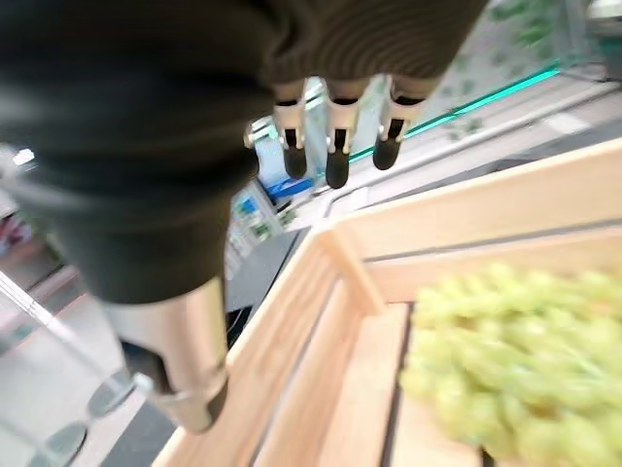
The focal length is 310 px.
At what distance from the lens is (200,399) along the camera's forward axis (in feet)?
0.283

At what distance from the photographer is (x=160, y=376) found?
0.078 metres

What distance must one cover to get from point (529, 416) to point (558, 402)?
1.5 centimetres

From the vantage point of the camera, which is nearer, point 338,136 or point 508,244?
point 338,136

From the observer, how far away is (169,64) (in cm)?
4.4

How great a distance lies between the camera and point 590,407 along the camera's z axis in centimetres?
13.7

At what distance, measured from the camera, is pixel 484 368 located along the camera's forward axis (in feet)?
0.565

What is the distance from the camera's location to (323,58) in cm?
6.7

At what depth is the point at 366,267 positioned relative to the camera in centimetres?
31.8

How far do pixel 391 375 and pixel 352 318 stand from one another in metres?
0.070

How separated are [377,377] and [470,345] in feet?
0.357

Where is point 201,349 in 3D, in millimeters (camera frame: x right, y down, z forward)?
(-24, 26, 79)

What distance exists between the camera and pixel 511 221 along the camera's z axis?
226mm

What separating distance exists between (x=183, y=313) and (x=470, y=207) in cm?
23.3

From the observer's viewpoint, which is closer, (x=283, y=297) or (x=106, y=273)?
(x=106, y=273)

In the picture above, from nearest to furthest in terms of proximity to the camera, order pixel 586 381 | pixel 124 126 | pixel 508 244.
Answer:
pixel 124 126 → pixel 586 381 → pixel 508 244

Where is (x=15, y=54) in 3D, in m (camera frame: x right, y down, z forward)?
(-0.037, -0.025, 0.039)

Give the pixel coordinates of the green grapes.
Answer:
(505,360)
